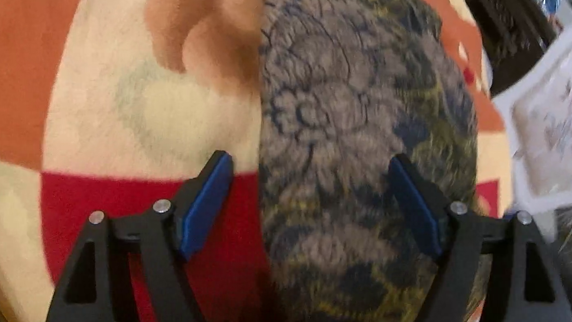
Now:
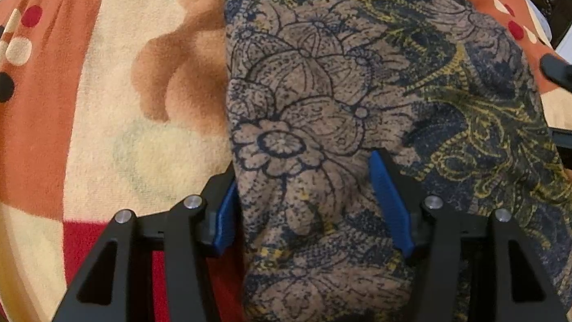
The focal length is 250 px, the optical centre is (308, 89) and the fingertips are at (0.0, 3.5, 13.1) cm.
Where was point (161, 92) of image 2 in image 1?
[178, 40]
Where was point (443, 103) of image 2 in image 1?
[417, 116]
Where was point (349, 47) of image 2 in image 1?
[367, 47]
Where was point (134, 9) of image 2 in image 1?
out of view
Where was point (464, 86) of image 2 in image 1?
[435, 109]
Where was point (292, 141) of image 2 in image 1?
[321, 115]
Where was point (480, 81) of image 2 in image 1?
[448, 110]
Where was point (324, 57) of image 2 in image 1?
[348, 49]
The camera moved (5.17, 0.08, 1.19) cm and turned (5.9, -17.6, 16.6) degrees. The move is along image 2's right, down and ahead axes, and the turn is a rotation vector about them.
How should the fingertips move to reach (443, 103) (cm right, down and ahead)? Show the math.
In image 1: (417, 116)
Lens distortion: large, but it has little effect on this depth
With the camera's turn undone = (417, 116) rotated by (-5.9, 17.6, -16.6) degrees = (536, 98)
Disparity in x = 536 - 443 = 93 px
Pixels from centre = 536 - 308 = 228 px
Depth = (focal length * move right - pixels from centre * move ahead) / disparity = (250 * 5.17 - 228 * 1.19) / 93 = (1292.5 - 271.32) / 93 = 1021.18 / 93 = 11.0 cm
Right of the camera: about 6.6 cm
Down from the camera: about 0.7 cm
Offset = (right, down, depth) - fingertips = (6.6, 0.7, 11.0) - (0.0, 3.5, 13.1) = (6.6, -2.8, -2.1) cm
Would closing now pinch that exact spot? no
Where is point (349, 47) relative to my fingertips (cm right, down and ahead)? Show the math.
In image 1: (367, 47)
Lens distortion: small
With the camera's turn undone = (367, 47) rotated by (-5.9, 17.6, -16.6) degrees = (441, 41)
Disparity in x = 441 - 349 = 92 px
Pixels from centre = 441 - 308 = 133 px
Depth = (focal length * move right - pixels from centre * move ahead) / disparity = (250 * 5.17 - 133 * 1.19) / 92 = (1292.5 - 158.27) / 92 = 1134.23 / 92 = 12.3 cm
Right of the camera = (x - centre x) * depth / focal length = (349 - 308) * 12.3 / 250 = 2.0 cm
Down from the camera = (y - centre y) * depth / focal length = (47 - 89) * 12.3 / 250 = -2.1 cm
Offset = (right, down, depth) - fingertips = (2.0, -2.1, 12.3) - (0.0, 3.5, 13.1) = (2.0, -5.6, -0.8) cm
Would closing now pinch that exact spot? no
